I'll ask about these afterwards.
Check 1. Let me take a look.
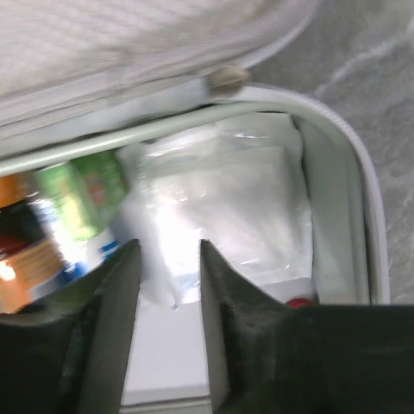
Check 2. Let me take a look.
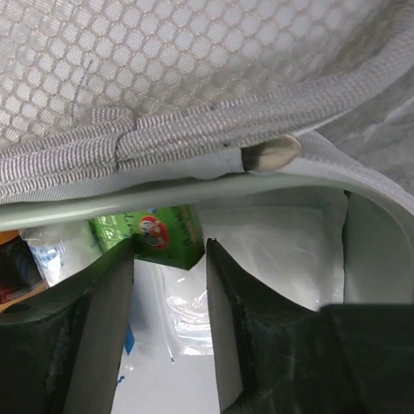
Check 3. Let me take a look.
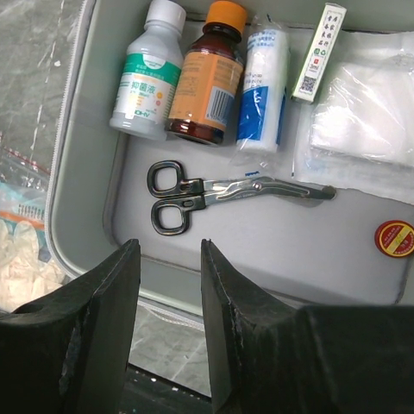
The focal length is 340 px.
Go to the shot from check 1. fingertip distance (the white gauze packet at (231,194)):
6 centimeters
